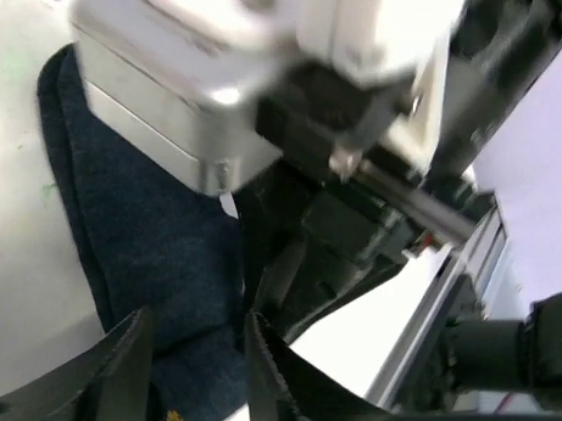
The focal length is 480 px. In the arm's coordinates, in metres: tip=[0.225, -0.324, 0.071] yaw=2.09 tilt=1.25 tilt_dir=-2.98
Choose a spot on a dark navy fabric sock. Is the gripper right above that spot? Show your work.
Dark navy fabric sock: at (157, 243)
Going straight down, the gripper lands at: (95, 330)
Gap right in the picture ≈ 0.020 m
Gap up in the picture ≈ 0.037 m
Picture right, in the arm's axes = (cos(yaw), sin(yaw)) = (cos(2.09), sin(2.09)) = (-0.496, 0.868)
Picture up, in the arm's axes = (-sin(yaw), cos(yaw)) = (-0.868, -0.496)
Move = gap right × picture right + gap up × picture up = 0.020 × (-0.496, 0.868) + 0.037 × (-0.868, -0.496) = (-0.042, -0.001) m
Goal = tip + move = (0.225, -0.324) + (-0.042, -0.001) = (0.183, -0.325) m
Distance to move = √((-0.042)² + (-0.001)²) = 0.042 m
Lined up (within 0.02 m)? 0.042 ≥ 0.02, so no
